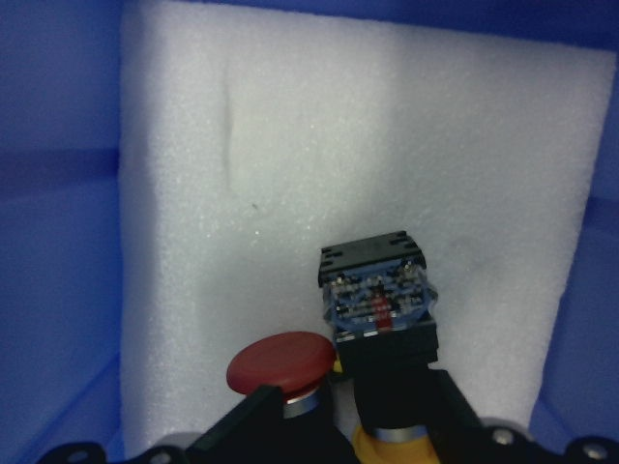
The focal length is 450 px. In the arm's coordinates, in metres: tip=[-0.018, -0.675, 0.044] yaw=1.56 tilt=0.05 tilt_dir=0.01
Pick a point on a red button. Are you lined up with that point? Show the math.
Red button: pixel (293, 362)
Where the gripper would land: (346, 394)
Offset right in the image: about -0.019 m
Offset up in the image: about 0.012 m
Image right, in the arm's axes = (cos(yaw), sin(yaw)) = (cos(1.56), sin(1.56)) = (0.011, 1.000)
Image up, in the arm's axes = (-sin(yaw), cos(yaw)) = (-1.000, 0.011)
Move = offset right * image right + offset up * image up = -0.019 * (0.011, 1.000) + 0.012 * (-1.000, 0.011) = (-0.012, -0.019) m
New position = tip + move = (-0.018, -0.675) + (-0.012, -0.019) = (-0.030, -0.694) m
Distance to move = sqrt((-0.012)^2 + (-0.019)^2) = 0.022 m
Lined up (within 0.02 m)? 0.022 >= 0.02, so no
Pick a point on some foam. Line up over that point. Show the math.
Foam: pixel (286, 134)
Where the gripper would land: (346, 394)
Offset right in the image: about -0.021 m
Offset up in the image: about 0.094 m
Image right, in the arm's axes = (cos(yaw), sin(yaw)) = (cos(1.56), sin(1.56)) = (0.011, 1.000)
Image up, in the arm's axes = (-sin(yaw), cos(yaw)) = (-1.000, 0.011)
Move = offset right * image right + offset up * image up = -0.021 * (0.011, 1.000) + 0.094 * (-1.000, 0.011) = (-0.094, -0.020) m
New position = tip + move = (-0.018, -0.675) + (-0.094, -0.020) = (-0.112, -0.695) m
Distance to move = sqrt((-0.094)^2 + (-0.020)^2) = 0.096 m
Lined up already (within 0.02 m)? 0.096 >= 0.02, so no
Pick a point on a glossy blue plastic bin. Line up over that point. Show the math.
Glossy blue plastic bin: pixel (61, 265)
Where the gripper would land: (346, 394)
Offset right in the image: about -0.097 m
Offset up in the image: about 0.049 m
Image right, in the arm's axes = (cos(yaw), sin(yaw)) = (cos(1.56), sin(1.56)) = (0.011, 1.000)
Image up, in the arm's axes = (-sin(yaw), cos(yaw)) = (-1.000, 0.011)
Move = offset right * image right + offset up * image up = -0.097 * (0.011, 1.000) + 0.049 * (-1.000, 0.011) = (-0.050, -0.096) m
New position = tip + move = (-0.018, -0.675) + (-0.050, -0.096) = (-0.068, -0.771) m
Distance to move = sqrt((-0.050)^2 + (-0.096)^2) = 0.108 m
Lined up already (within 0.02 m)? 0.108 >= 0.02, so no
